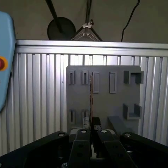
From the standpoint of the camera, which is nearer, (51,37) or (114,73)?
(114,73)

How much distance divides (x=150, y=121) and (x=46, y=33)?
1.027m

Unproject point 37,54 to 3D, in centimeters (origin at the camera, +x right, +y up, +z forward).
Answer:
(-13.0, 8.3, 38.1)

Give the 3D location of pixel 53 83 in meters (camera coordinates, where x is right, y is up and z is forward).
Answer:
(-0.087, 0.000, 0.390)

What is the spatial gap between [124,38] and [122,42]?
837 millimetres

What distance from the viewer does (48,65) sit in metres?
0.386

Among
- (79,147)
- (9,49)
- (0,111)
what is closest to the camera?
(79,147)

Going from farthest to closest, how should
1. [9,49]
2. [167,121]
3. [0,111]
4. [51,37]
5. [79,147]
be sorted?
[51,37], [167,121], [0,111], [9,49], [79,147]

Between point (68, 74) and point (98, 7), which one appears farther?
point (98, 7)

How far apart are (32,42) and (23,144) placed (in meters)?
0.297

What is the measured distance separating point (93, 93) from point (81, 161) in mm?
315

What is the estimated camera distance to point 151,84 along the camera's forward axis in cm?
39.9

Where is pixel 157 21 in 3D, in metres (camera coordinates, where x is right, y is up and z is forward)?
(0.597, 0.512, 1.138)

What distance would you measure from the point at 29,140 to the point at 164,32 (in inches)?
49.72

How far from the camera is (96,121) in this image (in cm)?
14.6

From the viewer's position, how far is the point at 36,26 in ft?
3.686

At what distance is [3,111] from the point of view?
1.287 ft

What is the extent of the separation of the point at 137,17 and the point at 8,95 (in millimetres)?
1138

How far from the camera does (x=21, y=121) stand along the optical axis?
399 millimetres

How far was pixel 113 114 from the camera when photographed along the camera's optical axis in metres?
0.396

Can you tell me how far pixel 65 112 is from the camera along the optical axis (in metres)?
0.398

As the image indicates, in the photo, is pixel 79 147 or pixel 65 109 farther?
pixel 65 109

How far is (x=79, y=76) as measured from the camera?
15.01 inches
